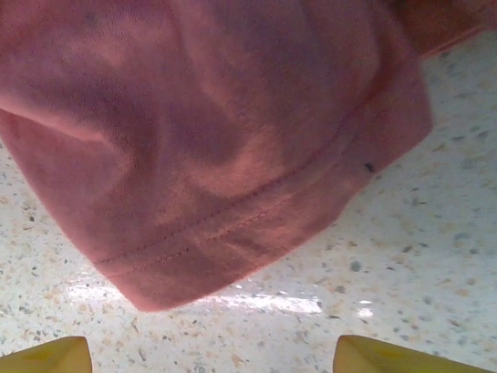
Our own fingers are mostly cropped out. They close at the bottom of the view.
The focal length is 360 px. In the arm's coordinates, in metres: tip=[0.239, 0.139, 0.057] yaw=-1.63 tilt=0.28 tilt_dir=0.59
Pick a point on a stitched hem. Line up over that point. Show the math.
Stitched hem: at (205, 237)
Where the gripper would land: (231, 285)
Error right in the image ≈ -0.005 m
Error up in the image ≈ 0.027 m
Image right, in the arm's axes = (cos(yaw), sin(yaw)) = (cos(-1.63), sin(-1.63)) = (-0.059, -0.998)
Image up, in the arm's axes = (-sin(yaw), cos(yaw)) = (0.998, -0.059)
Move = error right × image right + error up × image up = -0.005 × (-0.059, -0.998) + 0.027 × (0.998, -0.059) = (0.027, 0.003) m
New position = tip + move = (0.239, 0.139) + (0.027, 0.003) = (0.266, 0.142) m
Length of the move = √(0.027² + 0.003²) = 0.027 m
Lined up already (within 0.02 m)? 0.027 ≥ 0.02, so no
